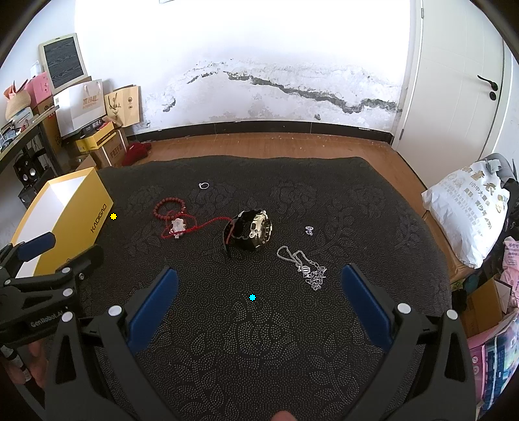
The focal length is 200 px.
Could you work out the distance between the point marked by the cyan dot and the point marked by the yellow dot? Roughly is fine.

35 cm.

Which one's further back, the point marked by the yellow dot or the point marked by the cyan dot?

The point marked by the yellow dot.

